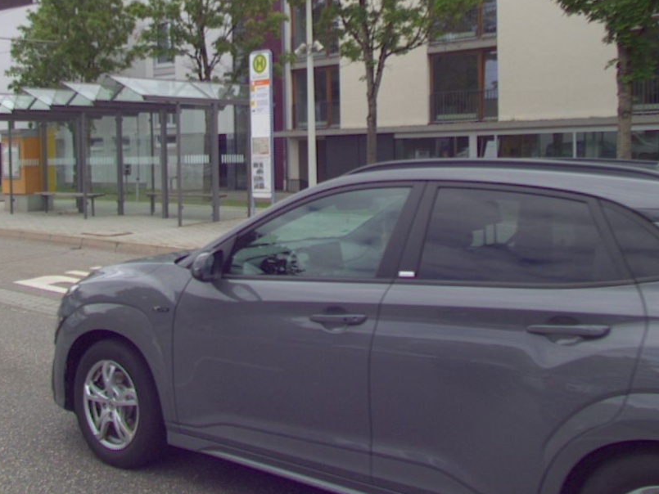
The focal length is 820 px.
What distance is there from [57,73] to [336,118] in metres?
12.5

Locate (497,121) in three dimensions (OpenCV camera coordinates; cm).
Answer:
(544, -404, 2746)

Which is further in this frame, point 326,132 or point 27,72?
point 27,72

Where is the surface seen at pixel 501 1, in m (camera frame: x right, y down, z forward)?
(5.52, -7.76, 26.70)

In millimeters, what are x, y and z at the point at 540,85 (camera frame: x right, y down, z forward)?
(6534, -4965, 26216)

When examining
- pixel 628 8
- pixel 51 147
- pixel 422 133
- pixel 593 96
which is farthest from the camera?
pixel 422 133

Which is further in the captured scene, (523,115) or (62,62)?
(62,62)

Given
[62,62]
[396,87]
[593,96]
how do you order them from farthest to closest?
[62,62], [396,87], [593,96]

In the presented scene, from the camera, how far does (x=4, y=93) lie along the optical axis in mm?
41418

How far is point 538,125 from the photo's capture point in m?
25.0

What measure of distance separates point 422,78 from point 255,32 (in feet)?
20.0

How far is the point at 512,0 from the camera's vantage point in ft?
86.8

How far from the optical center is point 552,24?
25.8 metres

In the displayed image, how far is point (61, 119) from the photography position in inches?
763

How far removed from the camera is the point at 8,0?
1597 inches

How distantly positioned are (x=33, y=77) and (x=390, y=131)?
1677 cm

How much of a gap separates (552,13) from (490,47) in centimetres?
220

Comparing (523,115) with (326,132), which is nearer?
(523,115)

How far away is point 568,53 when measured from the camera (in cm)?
2556

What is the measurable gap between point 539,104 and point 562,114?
0.81 metres

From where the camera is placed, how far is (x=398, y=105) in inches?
1159

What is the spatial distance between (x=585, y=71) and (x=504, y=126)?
2.81 metres

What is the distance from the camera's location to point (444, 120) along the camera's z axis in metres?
28.7
